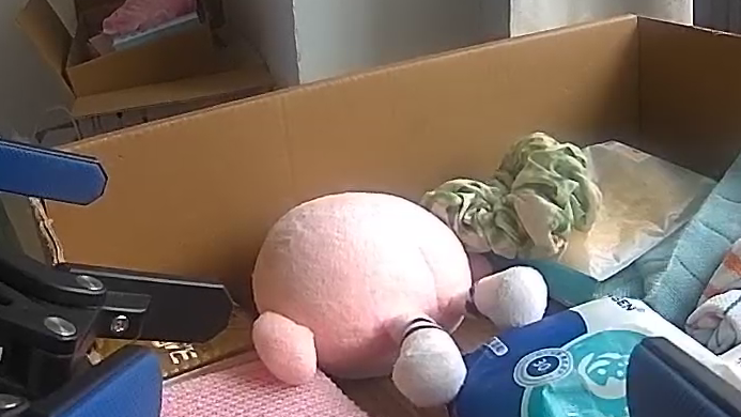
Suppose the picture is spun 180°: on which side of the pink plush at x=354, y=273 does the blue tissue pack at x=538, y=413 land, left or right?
left

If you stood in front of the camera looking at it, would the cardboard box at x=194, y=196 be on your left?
no

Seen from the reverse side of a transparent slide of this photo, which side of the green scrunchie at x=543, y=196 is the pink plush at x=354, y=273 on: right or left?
right

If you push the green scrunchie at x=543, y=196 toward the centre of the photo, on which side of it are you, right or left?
right

